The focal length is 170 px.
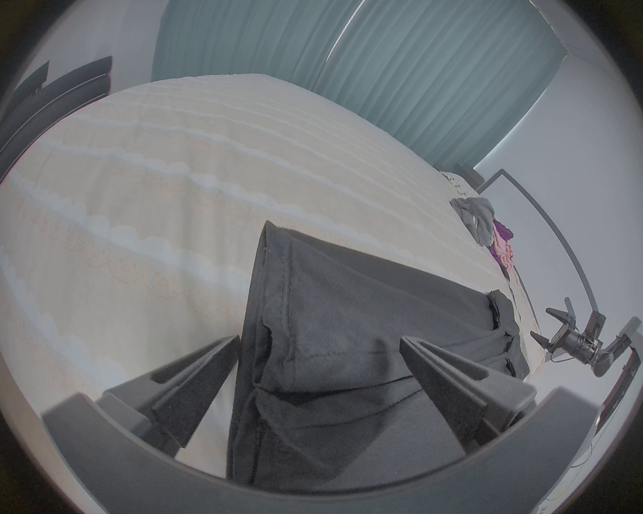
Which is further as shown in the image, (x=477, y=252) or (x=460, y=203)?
(x=460, y=203)

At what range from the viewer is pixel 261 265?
11.2cm

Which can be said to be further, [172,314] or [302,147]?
[302,147]

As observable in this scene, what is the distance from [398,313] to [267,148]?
0.768 ft

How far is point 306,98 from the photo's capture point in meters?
0.57

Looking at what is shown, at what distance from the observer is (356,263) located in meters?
0.15

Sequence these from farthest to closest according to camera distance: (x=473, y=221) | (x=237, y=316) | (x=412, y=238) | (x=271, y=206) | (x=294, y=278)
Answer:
(x=473, y=221)
(x=412, y=238)
(x=271, y=206)
(x=294, y=278)
(x=237, y=316)

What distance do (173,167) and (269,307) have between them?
0.493ft

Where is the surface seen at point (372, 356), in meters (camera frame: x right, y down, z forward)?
(0.037, 0.071, 0.112)

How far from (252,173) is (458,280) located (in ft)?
1.09

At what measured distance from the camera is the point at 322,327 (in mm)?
110

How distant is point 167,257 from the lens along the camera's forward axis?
83mm

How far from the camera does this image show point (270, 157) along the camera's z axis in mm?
183

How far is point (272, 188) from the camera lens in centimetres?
15.6

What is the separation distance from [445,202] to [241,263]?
674mm

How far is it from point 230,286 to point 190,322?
3.0 cm

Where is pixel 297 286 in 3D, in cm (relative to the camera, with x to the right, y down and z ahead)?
(-1.6, 1.9, 11.3)

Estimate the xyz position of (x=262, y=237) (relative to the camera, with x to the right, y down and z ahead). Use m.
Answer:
(-0.043, -0.015, 0.124)

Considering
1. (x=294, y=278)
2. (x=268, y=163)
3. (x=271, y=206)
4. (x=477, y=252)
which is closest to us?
(x=294, y=278)

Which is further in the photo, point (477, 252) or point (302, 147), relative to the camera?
point (477, 252)

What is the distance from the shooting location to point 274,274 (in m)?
0.11

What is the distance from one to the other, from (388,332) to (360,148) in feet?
1.32

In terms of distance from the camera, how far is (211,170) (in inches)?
5.25
